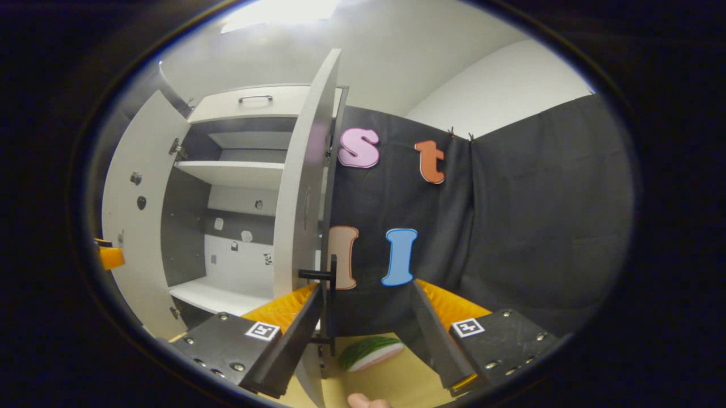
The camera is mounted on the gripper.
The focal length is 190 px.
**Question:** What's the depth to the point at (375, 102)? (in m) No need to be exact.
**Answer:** 1.74

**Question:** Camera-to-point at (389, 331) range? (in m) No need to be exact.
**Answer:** 0.81

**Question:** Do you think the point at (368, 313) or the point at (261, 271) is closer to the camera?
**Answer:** point at (261, 271)

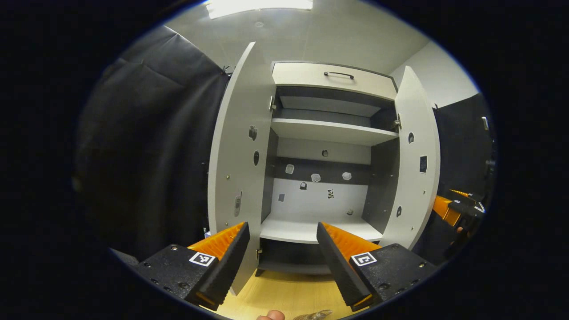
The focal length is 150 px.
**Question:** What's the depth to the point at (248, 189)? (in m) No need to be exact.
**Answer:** 0.31

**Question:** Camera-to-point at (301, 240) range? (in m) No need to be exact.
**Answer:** 0.40

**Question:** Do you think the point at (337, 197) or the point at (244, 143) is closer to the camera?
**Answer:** point at (244, 143)

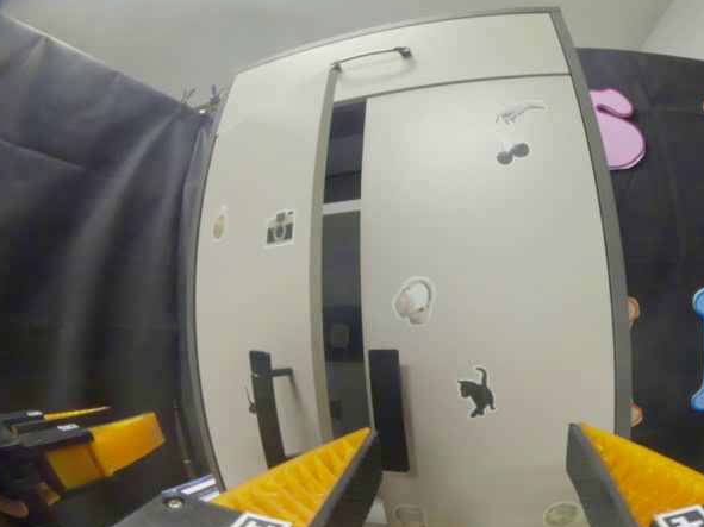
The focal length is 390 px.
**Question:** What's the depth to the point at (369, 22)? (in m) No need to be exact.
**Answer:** 1.57

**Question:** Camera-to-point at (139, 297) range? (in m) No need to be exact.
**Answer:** 0.78

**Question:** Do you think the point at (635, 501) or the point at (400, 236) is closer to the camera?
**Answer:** point at (635, 501)

